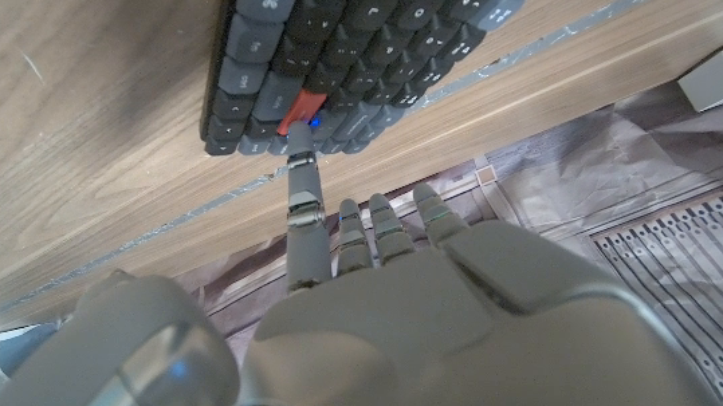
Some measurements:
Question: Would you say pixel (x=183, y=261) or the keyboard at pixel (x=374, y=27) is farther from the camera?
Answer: pixel (x=183, y=261)

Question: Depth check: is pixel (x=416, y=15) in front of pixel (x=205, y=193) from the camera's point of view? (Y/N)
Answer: Y

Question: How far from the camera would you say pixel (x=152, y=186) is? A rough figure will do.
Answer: roughly 22 centimetres

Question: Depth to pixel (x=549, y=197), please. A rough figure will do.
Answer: roughly 47 centimetres

